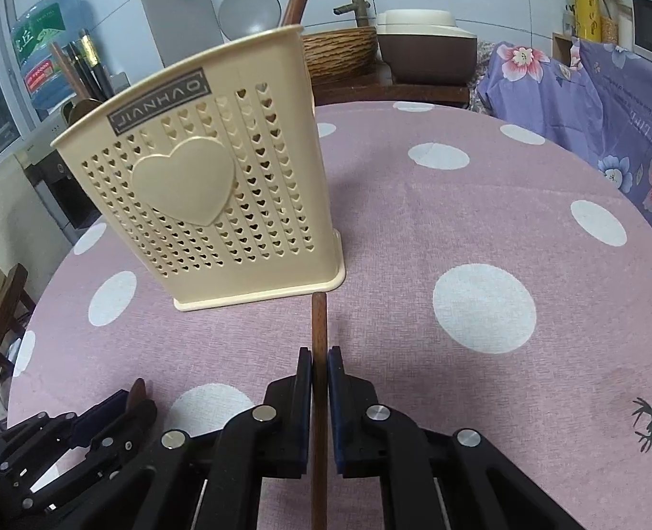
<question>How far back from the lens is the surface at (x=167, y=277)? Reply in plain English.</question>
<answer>Close to 0.180 m.</answer>
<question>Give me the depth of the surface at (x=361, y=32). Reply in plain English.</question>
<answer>It's about 0.563 m away.</answer>
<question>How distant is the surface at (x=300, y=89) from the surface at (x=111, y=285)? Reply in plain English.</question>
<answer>Close to 0.273 m.</answer>
